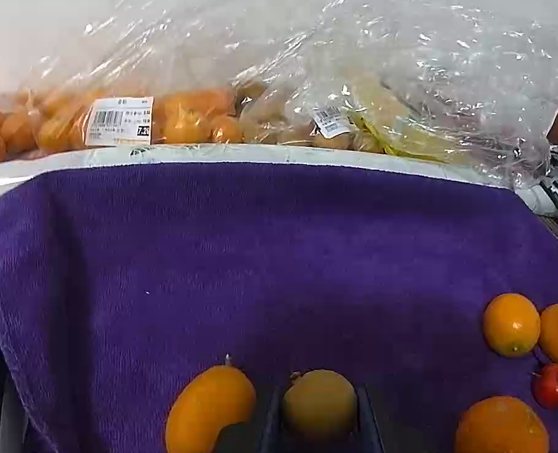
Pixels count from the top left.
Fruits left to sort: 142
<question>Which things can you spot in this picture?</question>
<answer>I can see orange fruits, a brownish round fruit between the gripper's fingers, a small red fruit, a cloth, and clear plastic bags of fruit with labels.</answer>
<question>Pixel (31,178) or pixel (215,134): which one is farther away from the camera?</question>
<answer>Pixel (215,134)</answer>
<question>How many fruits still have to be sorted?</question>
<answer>There are 142 fruits left to sort.</answer>
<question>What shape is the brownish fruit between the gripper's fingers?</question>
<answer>It is round, almost like a ball.</answer>
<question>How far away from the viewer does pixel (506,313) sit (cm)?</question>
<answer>16.5cm</answer>
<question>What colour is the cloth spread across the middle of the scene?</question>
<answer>The cloth is purple.</answer>
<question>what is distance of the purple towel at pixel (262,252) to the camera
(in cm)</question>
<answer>20.2cm</answer>
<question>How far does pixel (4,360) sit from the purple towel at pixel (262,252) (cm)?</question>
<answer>13.7cm</answer>
